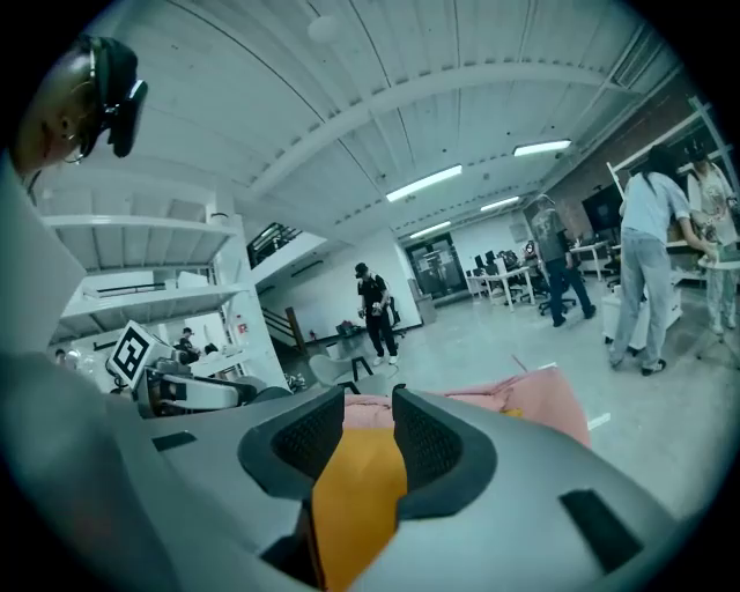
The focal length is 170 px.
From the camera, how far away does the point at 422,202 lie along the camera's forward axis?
3.677 meters

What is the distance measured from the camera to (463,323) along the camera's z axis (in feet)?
11.384

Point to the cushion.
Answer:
(353, 497)

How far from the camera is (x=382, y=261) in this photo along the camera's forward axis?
450.4 cm

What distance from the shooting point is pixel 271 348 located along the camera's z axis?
3.527ft

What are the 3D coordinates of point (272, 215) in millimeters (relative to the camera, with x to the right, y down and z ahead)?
(-1396, -1242, 2176)

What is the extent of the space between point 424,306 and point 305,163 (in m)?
4.057

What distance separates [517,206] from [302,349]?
7837 mm

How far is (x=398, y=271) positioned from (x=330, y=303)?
209.5cm

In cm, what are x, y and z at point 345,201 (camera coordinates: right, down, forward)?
(-42.9, -180.0, 286.9)

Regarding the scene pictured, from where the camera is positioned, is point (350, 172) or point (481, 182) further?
point (481, 182)

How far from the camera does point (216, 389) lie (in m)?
0.148

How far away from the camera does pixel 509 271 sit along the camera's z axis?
2.891m

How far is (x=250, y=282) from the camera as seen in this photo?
1.066 meters

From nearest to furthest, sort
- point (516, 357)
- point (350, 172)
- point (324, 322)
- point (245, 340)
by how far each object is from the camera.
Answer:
point (245, 340)
point (516, 357)
point (350, 172)
point (324, 322)

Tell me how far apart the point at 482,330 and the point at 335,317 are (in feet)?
11.923

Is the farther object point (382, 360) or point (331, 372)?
point (382, 360)

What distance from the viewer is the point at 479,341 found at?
2.349m
